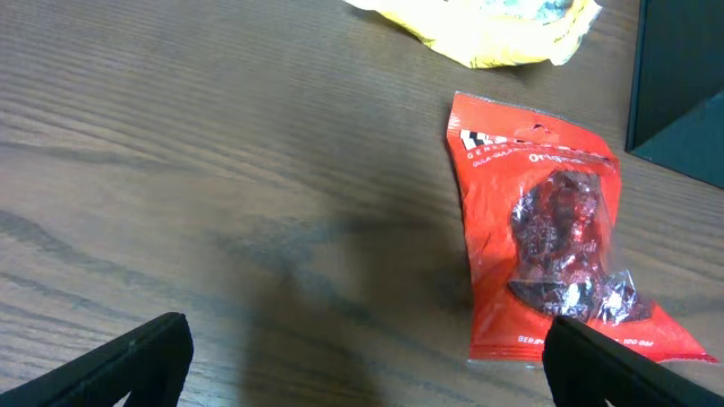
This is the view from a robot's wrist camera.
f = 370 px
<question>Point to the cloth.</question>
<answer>no cloth visible</answer>
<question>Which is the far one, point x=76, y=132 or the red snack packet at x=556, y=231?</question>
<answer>point x=76, y=132</answer>
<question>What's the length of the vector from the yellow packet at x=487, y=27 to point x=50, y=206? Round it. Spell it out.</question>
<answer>twenty-nine centimetres</answer>
